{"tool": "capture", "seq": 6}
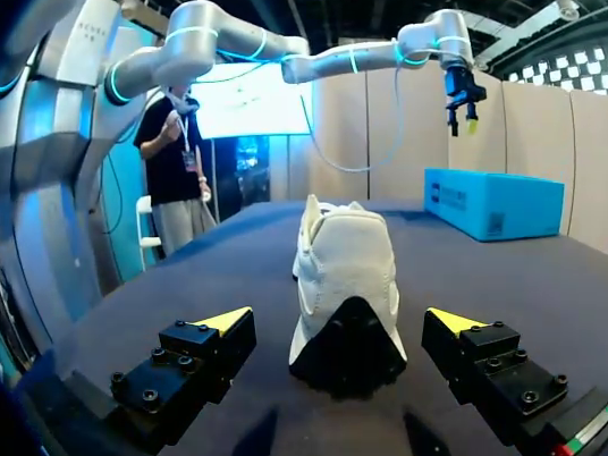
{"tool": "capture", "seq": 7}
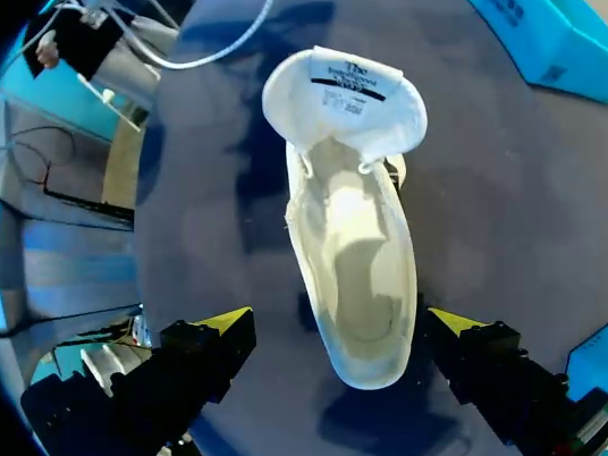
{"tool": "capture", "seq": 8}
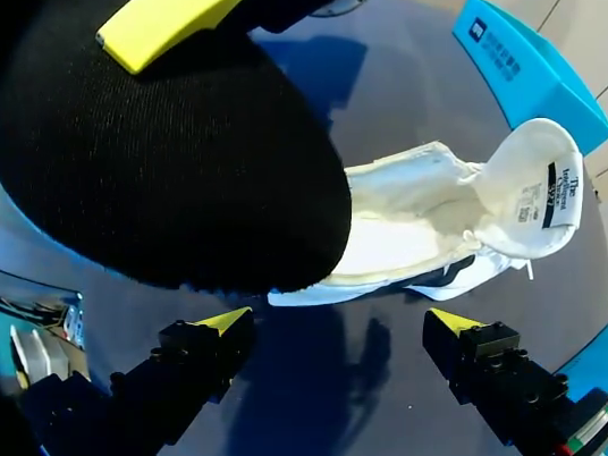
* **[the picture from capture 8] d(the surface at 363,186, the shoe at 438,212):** 9.0 cm
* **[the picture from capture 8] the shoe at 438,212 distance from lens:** 18.8 cm
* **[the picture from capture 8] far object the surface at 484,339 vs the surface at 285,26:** the surface at 285,26
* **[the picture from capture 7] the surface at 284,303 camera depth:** 25.0 cm
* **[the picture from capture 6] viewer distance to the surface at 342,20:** 334.1 cm
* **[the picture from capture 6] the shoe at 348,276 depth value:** 12.7 cm
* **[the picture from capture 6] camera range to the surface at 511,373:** 4.0 cm
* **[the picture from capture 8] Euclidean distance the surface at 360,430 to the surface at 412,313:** 13.0 cm
